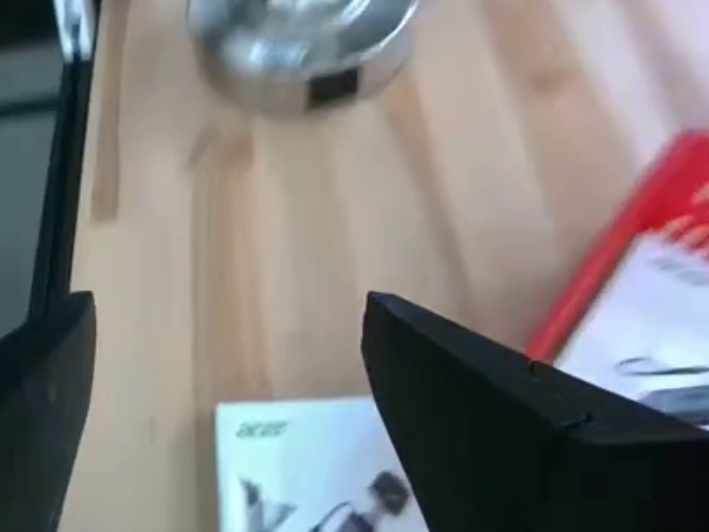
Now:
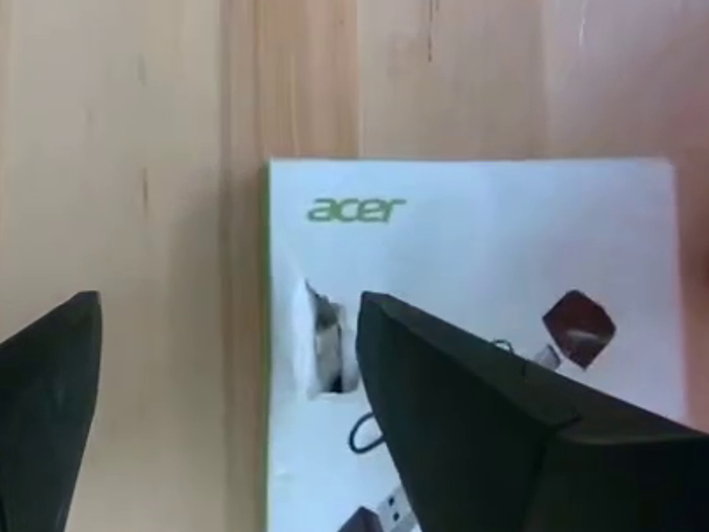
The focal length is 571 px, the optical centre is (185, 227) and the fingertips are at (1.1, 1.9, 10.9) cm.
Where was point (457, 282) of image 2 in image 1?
[319, 470]
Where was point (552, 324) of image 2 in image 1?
[374, 491]
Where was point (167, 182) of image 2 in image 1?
[165, 423]
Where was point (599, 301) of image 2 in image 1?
[399, 477]
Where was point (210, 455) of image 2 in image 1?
out of view
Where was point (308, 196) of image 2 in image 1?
[237, 423]
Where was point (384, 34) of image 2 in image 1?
[280, 331]
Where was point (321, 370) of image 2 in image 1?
[250, 529]
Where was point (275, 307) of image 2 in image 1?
[222, 489]
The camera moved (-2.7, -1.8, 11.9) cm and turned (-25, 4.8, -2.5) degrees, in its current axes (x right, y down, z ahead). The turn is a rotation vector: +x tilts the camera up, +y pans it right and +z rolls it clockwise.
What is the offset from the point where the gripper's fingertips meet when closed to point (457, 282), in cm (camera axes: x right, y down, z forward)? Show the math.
Same point in image 1: (319, 470)
Lens distortion: small
With the camera's turn undone = (319, 470) rotated by (25, -4.8, 2.5) degrees = (256, 210)
Disparity in x = 256 - 457 = -201 px
Pixels from centre = 256 - 185 = 71 px
Depth = (focal length × move right - pixels from centre × move ahead) / disparity = (571 × (-2.7) - 71 × 11.9) / (-201) = (-1541.7 - 844.9) / (-201) = -2386.6 / (-201) = 11.9 cm
Right of the camera = (x - centre x) × depth / focal length = (457 - 185) × 11.9 / 571 = 5.7 cm
Down from the camera = (y - centre y) × depth / focal length = (282 - 227) × 11.9 / 571 = 1.1 cm
Offset = (right, down, depth) - fingertips = (5.7, 1.1, 11.9) - (1.1, 1.9, 10.9) = (4.6, -0.8, 1.0) cm
If I closed now, would that point be between the fingertips? maybe
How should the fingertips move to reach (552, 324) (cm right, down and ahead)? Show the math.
Same point in image 1: (374, 491)
Lens distortion: small
With the camera's turn undone = (374, 491) rotated by (25, -4.8, 2.5) degrees = (302, 228)
Disparity in x = 302 - 552 = -250 px
Pixels from centre = 302 - 185 = 117 px
Depth = (focal length × move right - pixels from centre × move ahead) / disparity = (571 × (-2.7) - 117 × 11.9) / (-250) = (-1541.7 - 1392.3) / (-250) = -2934 / (-250) = 11.7 cm
Right of the camera = (x - centre x) × depth / focal length = (552 - 185) × 11.7 / 571 = 7.5 cm
Down from the camera = (y - centre y) × depth / focal length = (324 - 227) × 11.7 / 571 = 2.0 cm
Offset = (right, down, depth) - fingertips = (7.5, 2.0, 11.7) - (1.1, 1.9, 10.9) = (6.4, 0.1, 0.8) cm
If I closed now, would that point be between the fingertips? no
